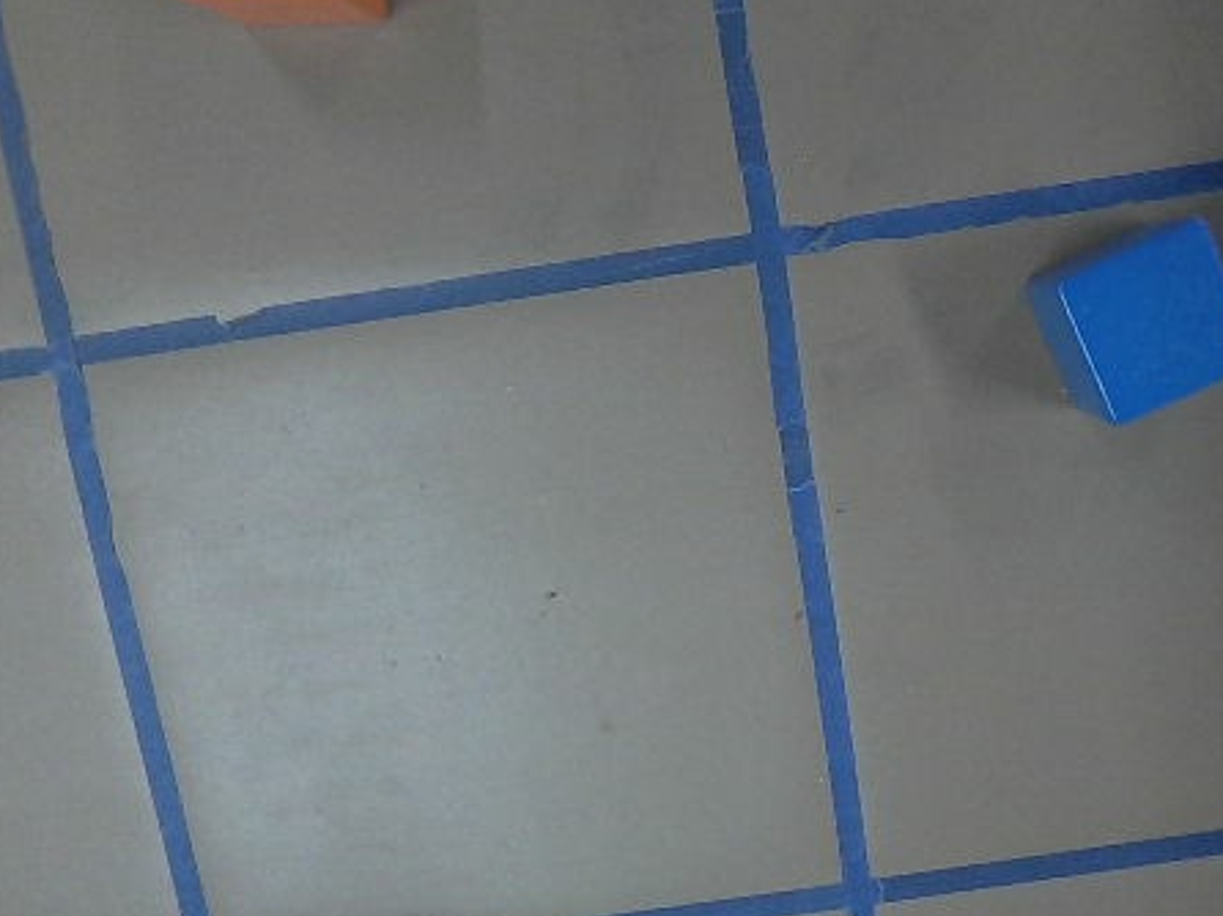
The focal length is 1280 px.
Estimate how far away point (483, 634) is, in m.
0.458
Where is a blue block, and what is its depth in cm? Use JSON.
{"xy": [1144, 330], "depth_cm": 39.0}
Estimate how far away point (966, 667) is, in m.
0.461
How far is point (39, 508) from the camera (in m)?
0.449
